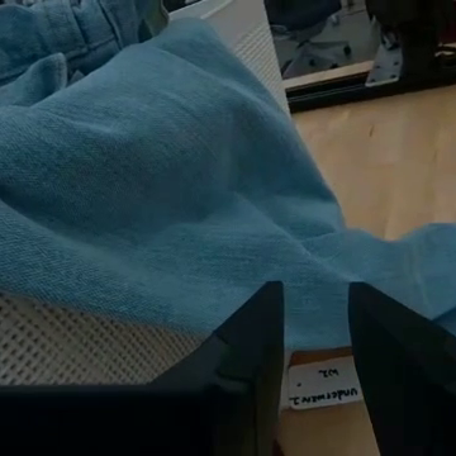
Prompt: Is the white tag located at 322,381 more or less of a hazard to an arm working on the right side of the view than to one on the left?
(A) less
(B) more
Response: B

Prompt: If this photo were printed on thin paper and viewed from the printed side, on which side would the light blue garment located at 99,183 be: left or right?
(A) left
(B) right
Response: A

Prompt: Which way should the light blue garment located at 99,183 slide to reach the farther side edge of the photo, right or left?
(A) right
(B) left
Response: A

